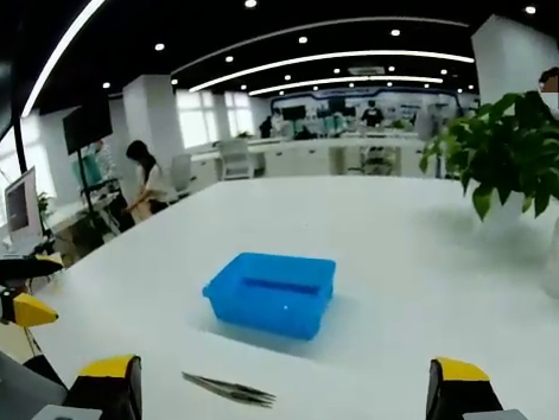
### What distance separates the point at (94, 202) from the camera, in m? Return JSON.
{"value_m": 1.811}

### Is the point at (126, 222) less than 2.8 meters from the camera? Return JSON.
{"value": true}

